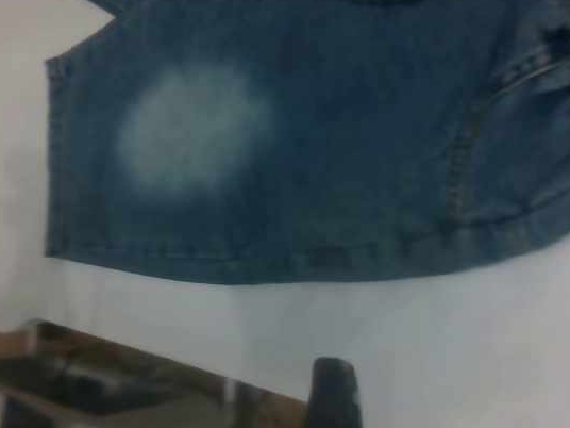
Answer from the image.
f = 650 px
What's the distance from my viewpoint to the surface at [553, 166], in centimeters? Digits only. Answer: 34.1
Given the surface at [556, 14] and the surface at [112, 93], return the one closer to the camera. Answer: surface at [556, 14]
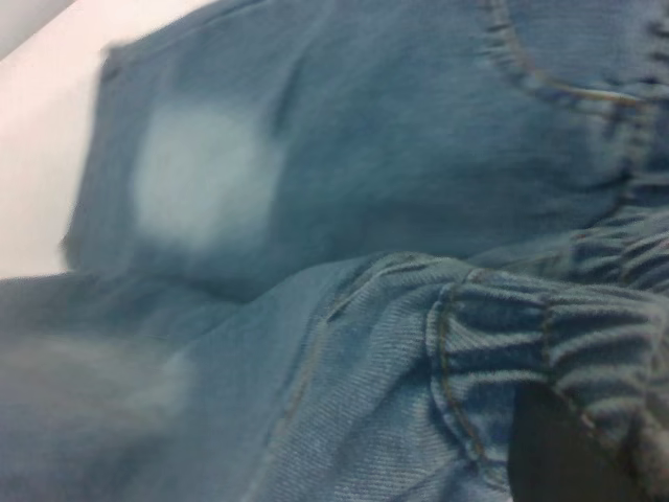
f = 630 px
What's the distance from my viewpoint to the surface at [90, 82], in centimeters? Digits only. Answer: 58.2
